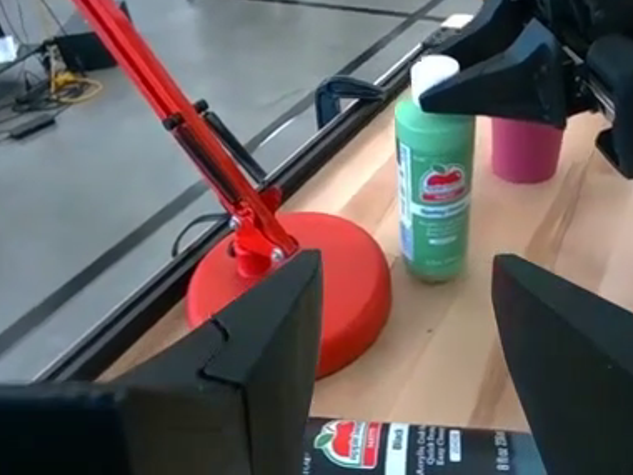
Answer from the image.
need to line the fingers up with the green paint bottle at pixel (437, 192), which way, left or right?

right

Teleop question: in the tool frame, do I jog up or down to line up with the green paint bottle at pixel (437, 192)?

down

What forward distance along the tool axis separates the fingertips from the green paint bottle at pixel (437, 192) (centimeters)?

22.4

